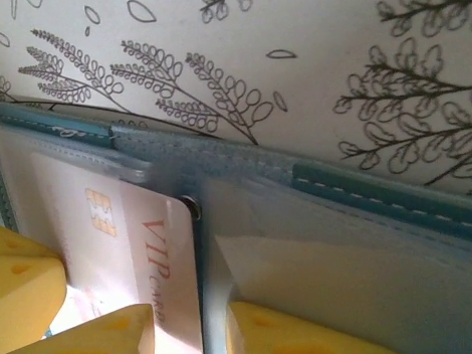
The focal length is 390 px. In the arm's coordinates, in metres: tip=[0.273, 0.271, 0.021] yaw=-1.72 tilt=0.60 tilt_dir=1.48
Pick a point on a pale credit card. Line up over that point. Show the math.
Pale credit card: at (126, 236)
Spot straight below the gripper: (190, 320)
Gap right in the picture: about -0.019 m
Gap up in the picture: about 0.017 m
Picture right, in the arm's axes = (cos(yaw), sin(yaw)) = (cos(-1.72), sin(-1.72)) = (-0.149, -0.989)
Picture up, in the arm's axes = (-sin(yaw), cos(yaw)) = (0.989, -0.149)
Move = gap right * picture right + gap up * picture up = -0.019 * (-0.149, -0.989) + 0.017 * (0.989, -0.149) = (0.020, 0.016) m
New position = tip + move = (0.273, 0.271) + (0.020, 0.016) = (0.293, 0.287) m
Length of the move = sqrt(0.020^2 + 0.016^2) = 0.026 m
Lined up before moving (within 0.02 m)? 0.026 >= 0.02, so no
